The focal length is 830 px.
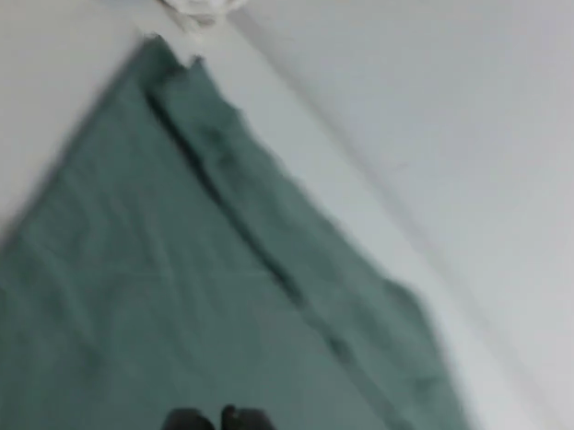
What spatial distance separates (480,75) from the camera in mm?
795

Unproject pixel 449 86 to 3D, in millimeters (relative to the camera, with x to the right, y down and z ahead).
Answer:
(149, -119, 801)

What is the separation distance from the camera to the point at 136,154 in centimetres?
48.4

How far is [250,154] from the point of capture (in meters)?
0.590

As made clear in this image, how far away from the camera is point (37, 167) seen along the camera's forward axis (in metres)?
0.393

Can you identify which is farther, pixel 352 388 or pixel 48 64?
pixel 352 388

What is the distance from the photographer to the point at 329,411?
52.5 cm

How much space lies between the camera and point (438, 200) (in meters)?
0.871

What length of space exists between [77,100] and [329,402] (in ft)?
0.802

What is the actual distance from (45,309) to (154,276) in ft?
0.307

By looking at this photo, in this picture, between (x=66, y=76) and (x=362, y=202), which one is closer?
(x=66, y=76)

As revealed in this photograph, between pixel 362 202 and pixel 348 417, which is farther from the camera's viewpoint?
pixel 362 202

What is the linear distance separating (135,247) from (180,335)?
52 millimetres

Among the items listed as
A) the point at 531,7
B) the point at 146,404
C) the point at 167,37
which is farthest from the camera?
the point at 531,7

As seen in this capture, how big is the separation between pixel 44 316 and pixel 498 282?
2.206ft

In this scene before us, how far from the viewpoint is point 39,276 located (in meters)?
0.350

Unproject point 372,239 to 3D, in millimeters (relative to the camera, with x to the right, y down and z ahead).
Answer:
(80, 24, 791)

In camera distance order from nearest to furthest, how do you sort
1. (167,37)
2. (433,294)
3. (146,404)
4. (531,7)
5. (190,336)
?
(146,404) → (190,336) → (167,37) → (531,7) → (433,294)

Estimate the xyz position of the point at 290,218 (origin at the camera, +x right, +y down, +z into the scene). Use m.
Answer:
(0.003, 0.003, 0.608)

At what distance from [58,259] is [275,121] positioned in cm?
39.2

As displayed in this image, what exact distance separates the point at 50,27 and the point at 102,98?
0.167ft

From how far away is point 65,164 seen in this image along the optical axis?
16.33 inches

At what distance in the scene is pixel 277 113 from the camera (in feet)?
2.466
